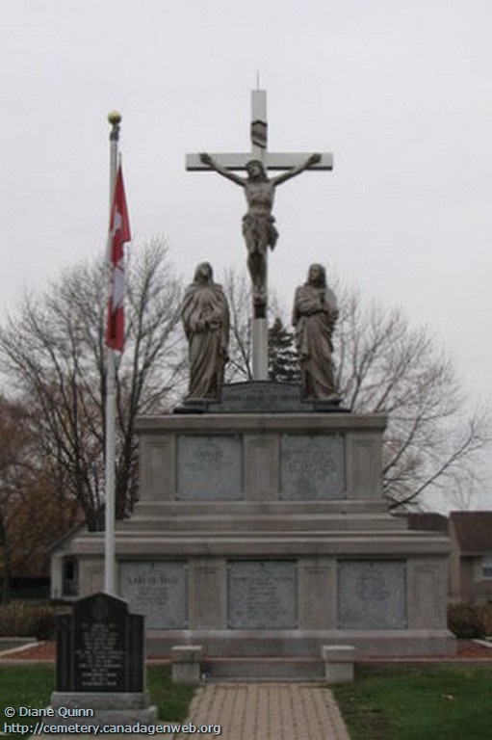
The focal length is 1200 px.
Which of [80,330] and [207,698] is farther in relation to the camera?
[80,330]

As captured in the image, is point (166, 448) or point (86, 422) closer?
point (166, 448)

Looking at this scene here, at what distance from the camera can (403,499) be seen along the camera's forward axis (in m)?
35.8

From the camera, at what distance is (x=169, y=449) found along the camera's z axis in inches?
714

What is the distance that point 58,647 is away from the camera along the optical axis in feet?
35.1

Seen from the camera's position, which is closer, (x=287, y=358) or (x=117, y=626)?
(x=117, y=626)

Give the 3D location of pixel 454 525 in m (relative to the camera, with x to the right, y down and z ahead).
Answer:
(10.03, 7.47, 57.50)

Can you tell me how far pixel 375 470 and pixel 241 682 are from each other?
14.9 ft

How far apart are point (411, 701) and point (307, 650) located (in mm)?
3946

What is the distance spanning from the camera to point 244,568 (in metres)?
16.7

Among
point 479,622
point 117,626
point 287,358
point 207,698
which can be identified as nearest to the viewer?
point 117,626

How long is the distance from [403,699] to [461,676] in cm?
166

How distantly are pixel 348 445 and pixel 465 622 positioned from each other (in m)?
4.44

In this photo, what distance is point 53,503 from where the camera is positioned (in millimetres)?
43281

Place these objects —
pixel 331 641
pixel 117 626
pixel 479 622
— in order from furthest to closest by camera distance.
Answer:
1. pixel 479 622
2. pixel 331 641
3. pixel 117 626

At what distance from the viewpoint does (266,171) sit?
20656 mm

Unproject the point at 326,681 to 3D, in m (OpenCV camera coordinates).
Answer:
(0.98, 3.79, 14.58)

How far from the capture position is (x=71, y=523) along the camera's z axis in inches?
1786

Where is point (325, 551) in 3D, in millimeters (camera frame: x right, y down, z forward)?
(1107, 2515, 16594)

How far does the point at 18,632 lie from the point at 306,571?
561 cm

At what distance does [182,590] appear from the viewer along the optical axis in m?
16.7

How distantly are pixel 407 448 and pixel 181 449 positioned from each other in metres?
18.6

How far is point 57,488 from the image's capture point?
36.9m
